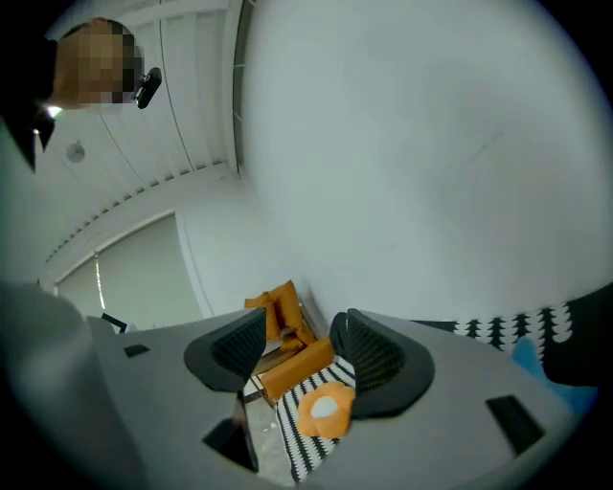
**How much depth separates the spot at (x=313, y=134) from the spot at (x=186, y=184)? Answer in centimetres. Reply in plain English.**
The depth offset of the spot at (x=186, y=184) relative to the spot at (x=313, y=134) is 103.7 cm.

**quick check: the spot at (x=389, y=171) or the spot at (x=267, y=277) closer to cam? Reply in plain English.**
In the depth comparison of the spot at (x=389, y=171) and the spot at (x=267, y=277), the closer one is the spot at (x=389, y=171).

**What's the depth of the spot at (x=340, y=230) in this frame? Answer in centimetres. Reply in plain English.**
Judging by eye, the spot at (x=340, y=230) is 60.9 cm from the camera.

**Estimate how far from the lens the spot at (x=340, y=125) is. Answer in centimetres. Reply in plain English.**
The range from the camera to the spot at (x=340, y=125) is 39.0 cm.

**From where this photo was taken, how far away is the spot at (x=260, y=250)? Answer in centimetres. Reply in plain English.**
In this image, the depth of the spot at (x=260, y=250) is roughly 158.3 cm.

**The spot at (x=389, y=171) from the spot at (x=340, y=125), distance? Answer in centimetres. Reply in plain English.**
The distance separating the spot at (x=389, y=171) and the spot at (x=340, y=125) is roughly 22.6 cm.

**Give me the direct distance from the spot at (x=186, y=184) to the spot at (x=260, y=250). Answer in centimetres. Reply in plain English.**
Taking depth into account, the spot at (x=186, y=184) and the spot at (x=260, y=250) are 141.0 cm apart.

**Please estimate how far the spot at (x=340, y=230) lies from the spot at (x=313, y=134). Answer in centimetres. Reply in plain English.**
The direct distance between the spot at (x=340, y=230) and the spot at (x=313, y=134) works out to 41.3 cm.

